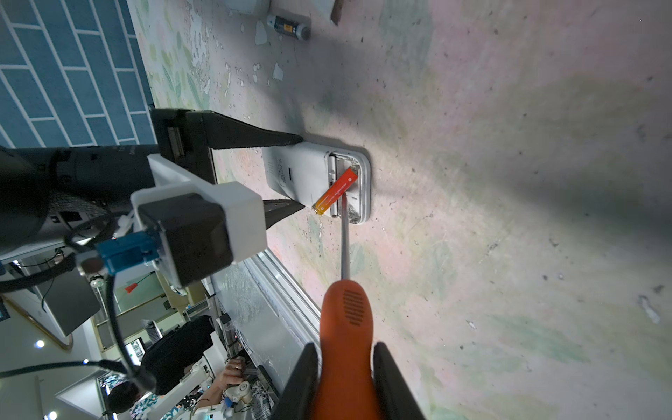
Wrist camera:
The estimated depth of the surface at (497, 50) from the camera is 0.10 m.
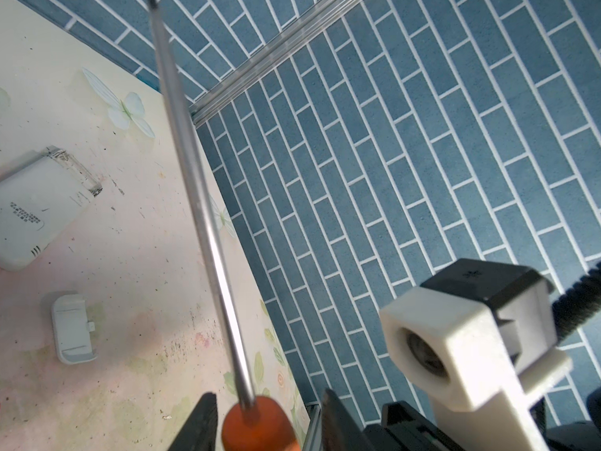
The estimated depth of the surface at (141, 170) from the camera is 0.38 m.
